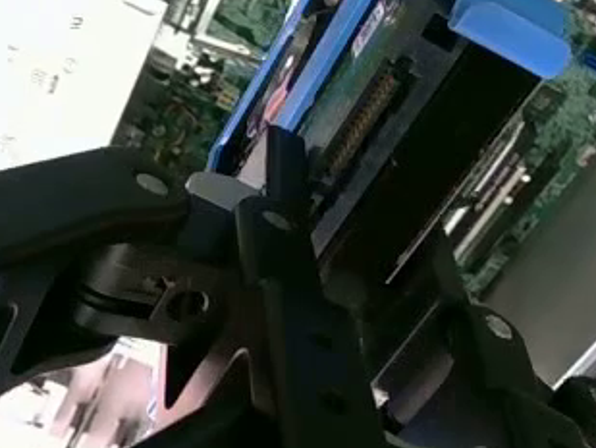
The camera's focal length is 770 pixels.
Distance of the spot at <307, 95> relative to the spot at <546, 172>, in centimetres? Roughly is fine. 35 centimetres.
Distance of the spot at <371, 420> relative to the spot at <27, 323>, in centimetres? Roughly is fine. 4 centimetres.
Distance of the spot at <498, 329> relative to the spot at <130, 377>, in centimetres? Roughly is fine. 49 centimetres.
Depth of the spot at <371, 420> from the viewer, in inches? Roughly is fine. 3 inches.
